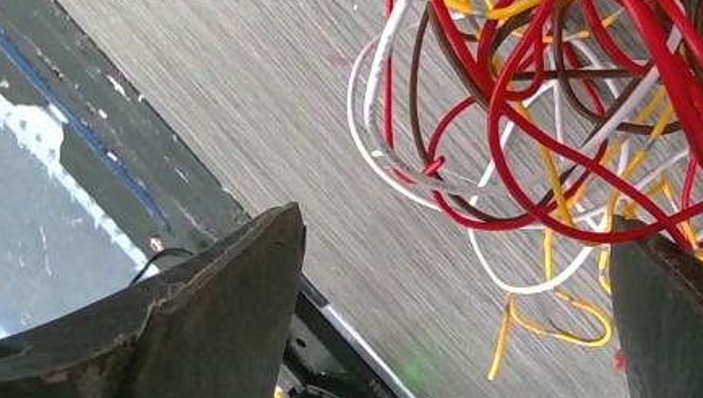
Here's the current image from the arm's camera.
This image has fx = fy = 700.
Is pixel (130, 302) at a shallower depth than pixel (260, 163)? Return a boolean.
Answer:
True
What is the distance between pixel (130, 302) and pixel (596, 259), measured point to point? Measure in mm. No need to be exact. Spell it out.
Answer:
One hundred fifty-five millimetres.
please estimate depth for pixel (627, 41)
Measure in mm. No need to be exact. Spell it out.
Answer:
One hundred sixty-two millimetres.
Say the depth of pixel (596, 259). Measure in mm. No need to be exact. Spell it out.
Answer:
Two hundred fourteen millimetres.
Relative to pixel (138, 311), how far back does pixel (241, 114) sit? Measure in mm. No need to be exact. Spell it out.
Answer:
One hundred eighty-eight millimetres.
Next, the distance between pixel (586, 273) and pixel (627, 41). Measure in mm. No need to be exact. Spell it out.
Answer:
Eighty-six millimetres.
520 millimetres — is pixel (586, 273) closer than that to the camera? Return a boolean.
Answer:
True
